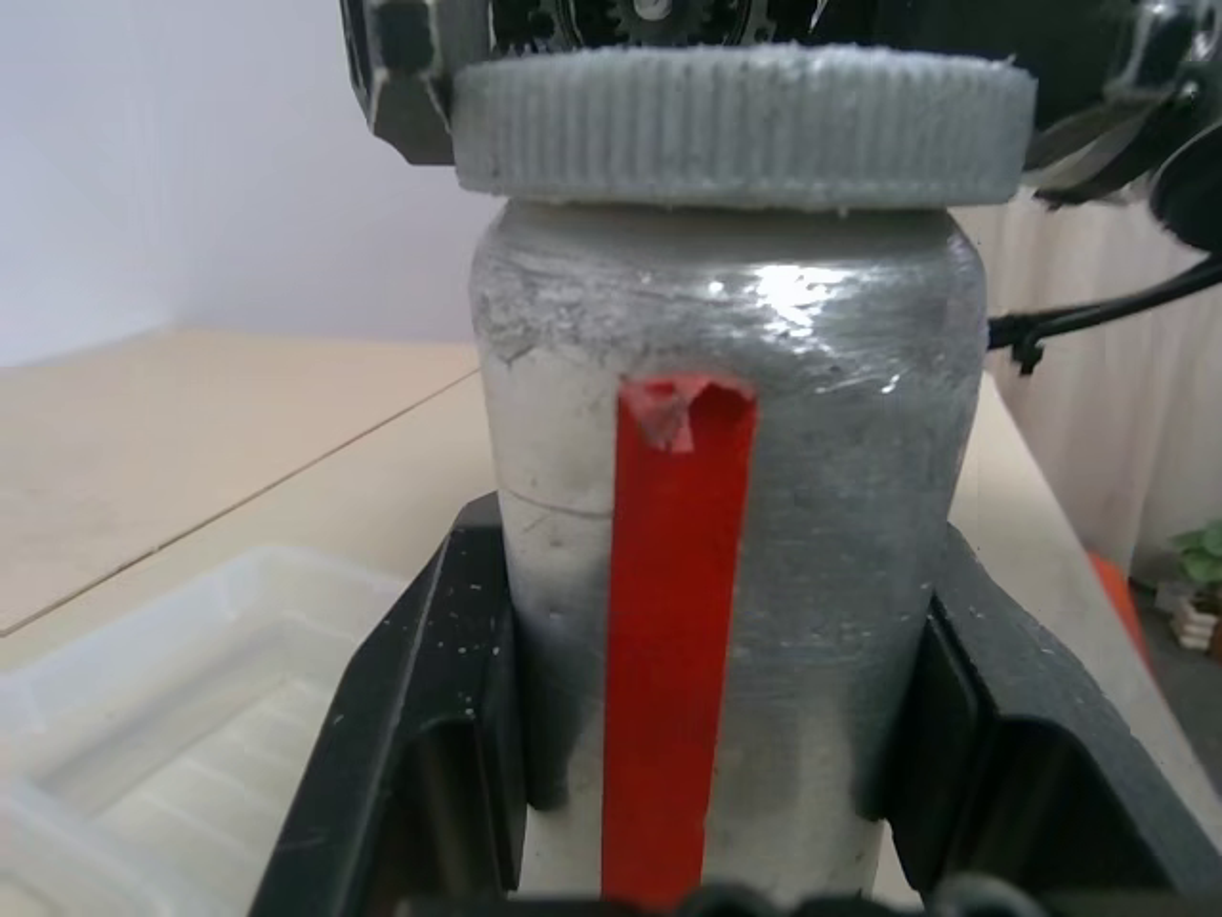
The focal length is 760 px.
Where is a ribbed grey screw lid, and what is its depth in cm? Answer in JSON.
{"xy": [770, 125], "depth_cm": 5.2}
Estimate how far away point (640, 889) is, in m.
0.070
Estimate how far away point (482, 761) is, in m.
0.060
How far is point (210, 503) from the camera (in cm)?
40.0
